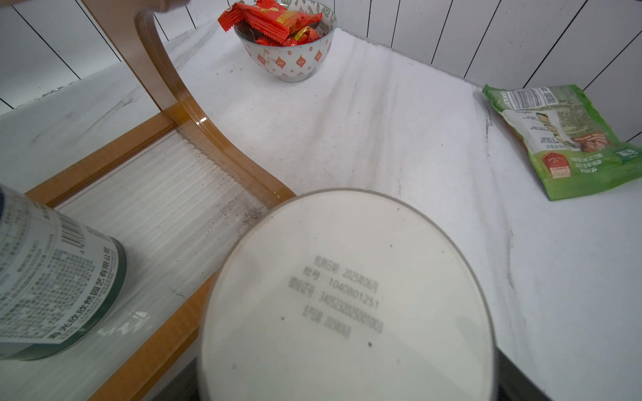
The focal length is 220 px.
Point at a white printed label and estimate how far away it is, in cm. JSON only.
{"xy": [531, 98], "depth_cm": 25.5}
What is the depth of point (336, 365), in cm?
6.6
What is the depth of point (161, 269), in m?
0.165
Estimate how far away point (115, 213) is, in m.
0.185
